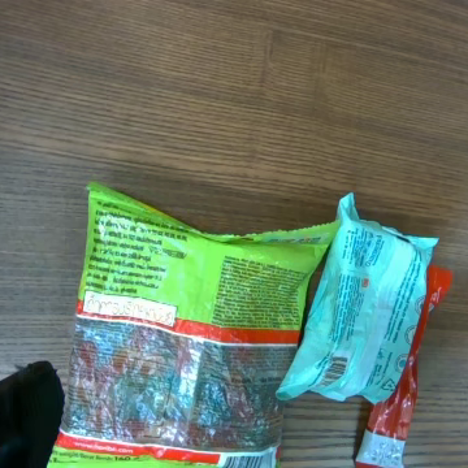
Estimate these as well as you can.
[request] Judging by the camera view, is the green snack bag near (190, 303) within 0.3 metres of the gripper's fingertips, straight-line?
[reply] yes
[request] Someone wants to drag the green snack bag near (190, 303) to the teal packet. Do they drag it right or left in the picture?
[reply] right
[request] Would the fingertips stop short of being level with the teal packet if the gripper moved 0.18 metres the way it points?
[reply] no
